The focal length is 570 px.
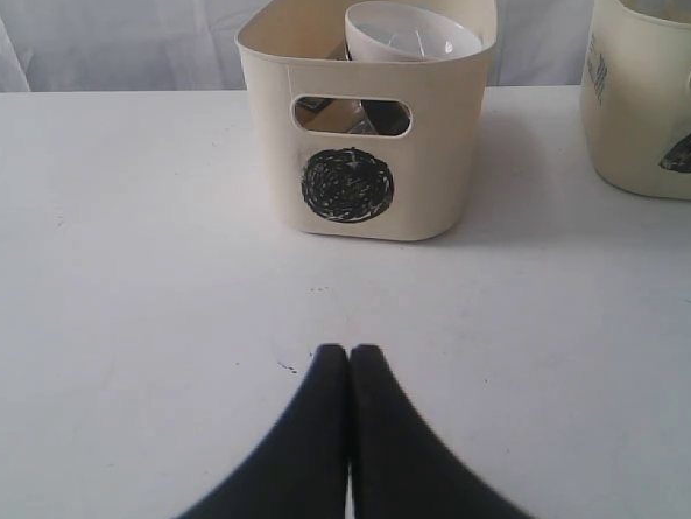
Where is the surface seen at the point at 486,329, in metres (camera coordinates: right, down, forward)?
(0.088, 0.044, 0.363)

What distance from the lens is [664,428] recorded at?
30.3 cm

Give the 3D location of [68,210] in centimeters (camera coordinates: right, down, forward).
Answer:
(-23.5, -4.2, 48.6)

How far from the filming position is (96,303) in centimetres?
38.8

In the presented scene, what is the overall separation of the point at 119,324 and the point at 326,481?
13.10 inches

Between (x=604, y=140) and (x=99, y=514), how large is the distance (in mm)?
451

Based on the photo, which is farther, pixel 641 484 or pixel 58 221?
pixel 58 221

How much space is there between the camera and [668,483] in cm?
27.8

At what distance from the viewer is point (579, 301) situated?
0.38 metres

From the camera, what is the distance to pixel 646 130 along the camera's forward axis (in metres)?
0.44

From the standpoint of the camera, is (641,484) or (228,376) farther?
(228,376)

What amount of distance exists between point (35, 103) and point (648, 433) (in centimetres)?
70.8

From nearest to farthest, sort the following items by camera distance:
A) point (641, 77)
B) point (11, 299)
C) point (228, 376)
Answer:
point (228, 376) < point (11, 299) < point (641, 77)

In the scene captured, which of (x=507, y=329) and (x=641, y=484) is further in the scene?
(x=507, y=329)

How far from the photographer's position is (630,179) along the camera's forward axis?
0.47m

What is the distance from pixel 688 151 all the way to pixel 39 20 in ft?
2.39

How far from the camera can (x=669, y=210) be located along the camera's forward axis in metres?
0.47

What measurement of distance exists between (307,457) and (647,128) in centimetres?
45.2

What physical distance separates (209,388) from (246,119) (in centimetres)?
38.4

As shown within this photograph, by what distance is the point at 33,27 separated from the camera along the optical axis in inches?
28.08

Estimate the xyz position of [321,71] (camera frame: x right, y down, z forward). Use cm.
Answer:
(-1.5, -11.5, 34.6)

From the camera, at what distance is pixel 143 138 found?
0.60 metres

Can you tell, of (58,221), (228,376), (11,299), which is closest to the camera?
(228,376)
